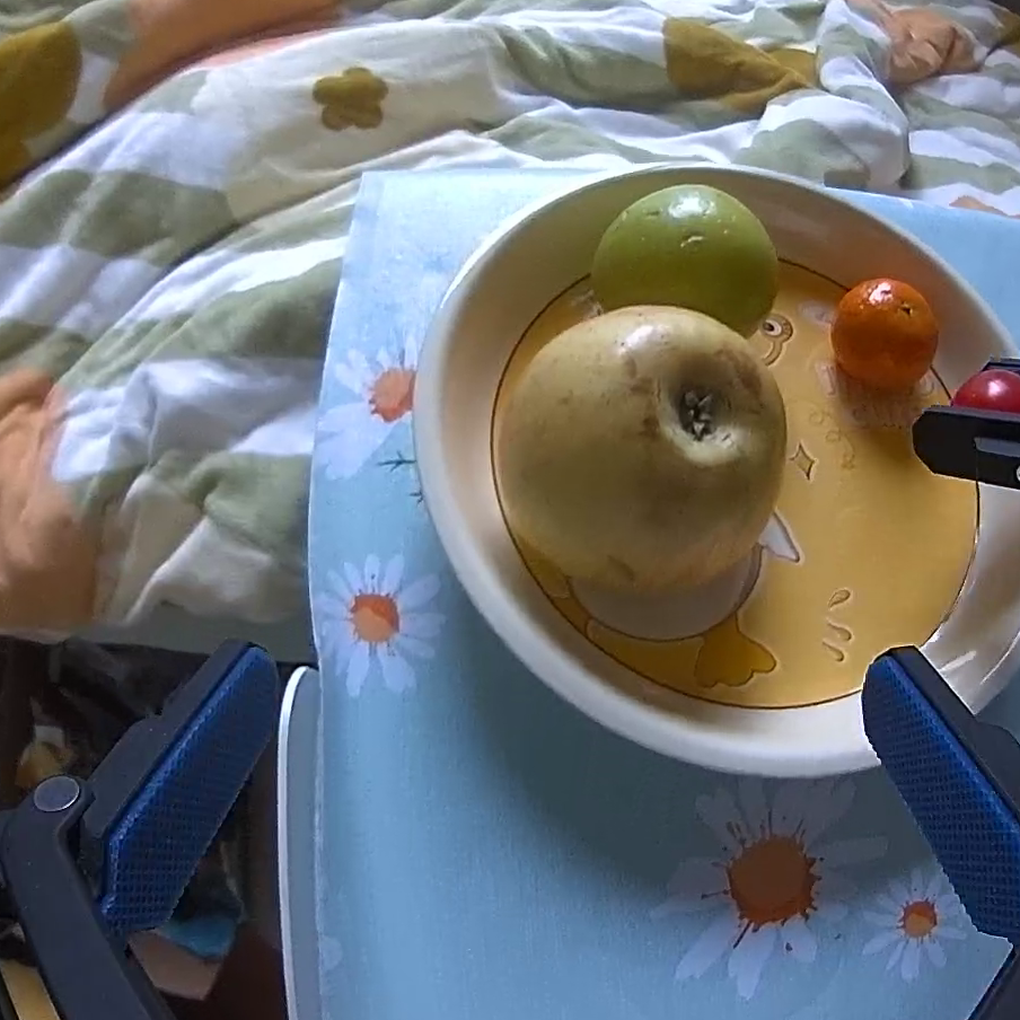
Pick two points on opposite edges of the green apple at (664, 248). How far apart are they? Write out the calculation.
Physical span ≈ 5.2 cm
Edges: (602, 237), (776, 269)
Span in the image = √((776 − 602)² + (269 − 237)²) = 177 px
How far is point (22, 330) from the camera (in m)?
0.42
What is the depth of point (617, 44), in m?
0.58
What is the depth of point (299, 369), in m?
0.40
